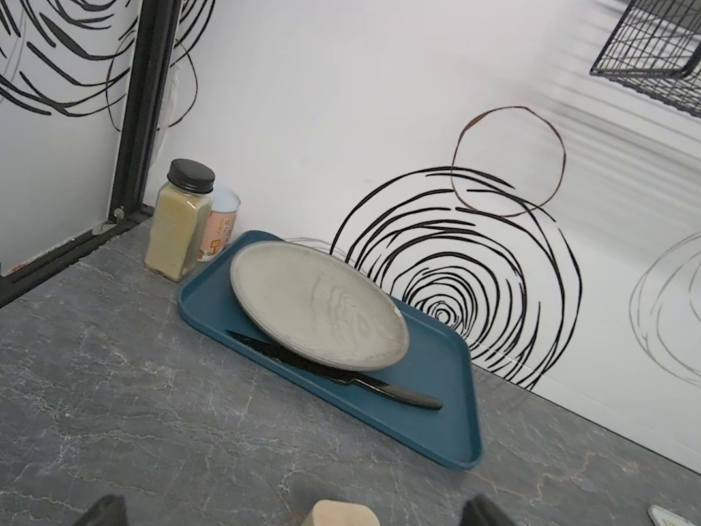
Operator: Is the jar at <184, 201> small enough across to fit a 0.068 m opening? Return JSON.
Robot: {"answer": true}
Operator: the plate at <302, 293> vs the jar at <184, 201>, which is further away
Return JSON.
Robot: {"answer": "plate"}
Operator: Please compute the straight-line distance between the plate at <302, 293> and the jar at <184, 201>. (Unit: metres) A rough figure will do. Return JSON.
Robot: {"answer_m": 0.16}
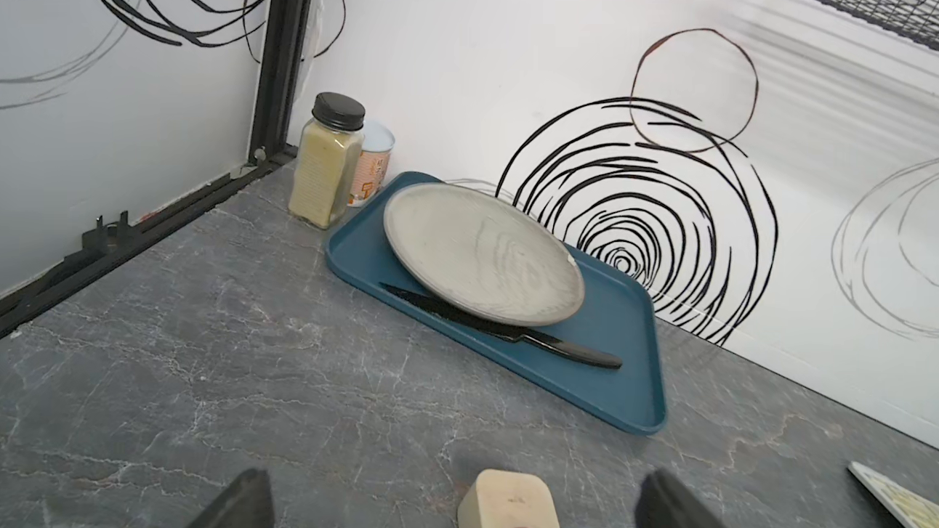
Operator: the plate at <488, 260> vs the jar at <328, 147>, which is further away
Return JSON.
Robot: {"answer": "plate"}
Operator: Please compute the straight-line distance between the plate at <488, 260> and the tray at <615, 320>. (Unit: metres) A rough figure will do. Return JSON.
Robot: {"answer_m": 0.14}
